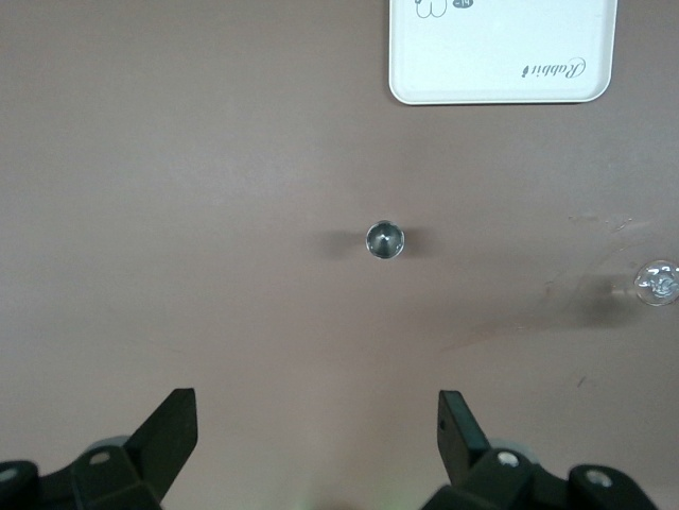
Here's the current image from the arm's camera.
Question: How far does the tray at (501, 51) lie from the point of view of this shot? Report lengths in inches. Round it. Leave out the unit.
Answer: 23

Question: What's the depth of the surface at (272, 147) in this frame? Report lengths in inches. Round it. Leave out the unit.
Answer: 24

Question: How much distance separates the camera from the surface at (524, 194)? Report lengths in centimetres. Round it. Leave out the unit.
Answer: 61

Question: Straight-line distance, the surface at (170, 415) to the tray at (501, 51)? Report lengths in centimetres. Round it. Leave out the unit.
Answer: 63

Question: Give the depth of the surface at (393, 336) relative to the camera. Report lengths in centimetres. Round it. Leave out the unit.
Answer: 65

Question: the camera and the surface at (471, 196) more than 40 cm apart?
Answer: Yes.

